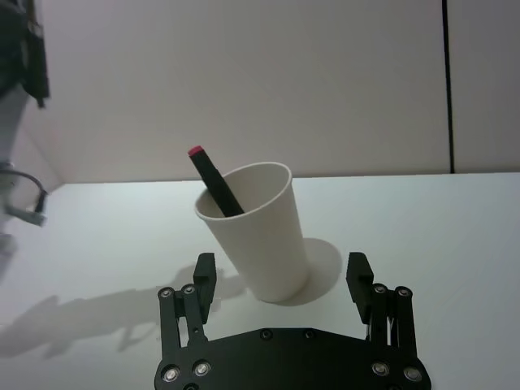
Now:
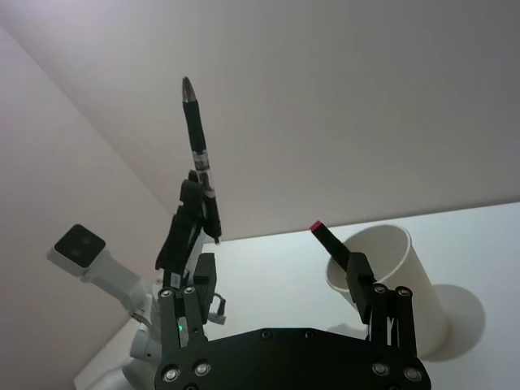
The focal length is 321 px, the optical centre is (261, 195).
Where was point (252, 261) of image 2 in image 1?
[122, 205]
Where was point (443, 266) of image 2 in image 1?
[314, 222]
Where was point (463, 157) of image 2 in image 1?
[352, 122]
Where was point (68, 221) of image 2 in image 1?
out of view
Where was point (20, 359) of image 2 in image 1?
out of view
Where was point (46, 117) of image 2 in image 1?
out of view
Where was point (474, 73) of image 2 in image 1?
[378, 35]
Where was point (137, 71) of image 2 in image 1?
out of view
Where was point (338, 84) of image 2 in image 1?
[250, 14]
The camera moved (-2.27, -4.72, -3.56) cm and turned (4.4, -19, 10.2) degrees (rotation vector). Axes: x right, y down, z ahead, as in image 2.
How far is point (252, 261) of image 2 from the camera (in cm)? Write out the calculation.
Same point in image 1: (122, 205)
Lens distortion: small
Without the rotation = (122, 205) rotated by (-4.4, 19, -10.2) degrees = (241, 242)
Parallax in y = 242 − 261 = -19 px
Pixels from centre = 242 − 195 = 47 px
Depth = (focal length × move down − pixels from centre × move ahead) / parallax = (321 × (-4.72) − 47 × (-3.56)) / (-19) = (-1515.12 − (-167.32)) / (-19) = -1347.8 / (-19) = 70.9 cm
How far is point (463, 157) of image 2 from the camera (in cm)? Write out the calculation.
Same point in image 1: (352, 122)
Lens distortion: small
Without the rotation = (352, 122) rotated by (-4.4, 19, -10.2) degrees = (465, 111)
Parallax in y = 111 − 157 = -46 px
Pixels from centre = 111 − 195 = -84 px
Depth = (focal length × move down − pixels from centre × move ahead) / parallax = (321 × (-4.72) − (-84) × (-3.56)) / (-46) = (-1515.12 − 299.04) / (-46) = -1814.16 / (-46) = 39.4 cm
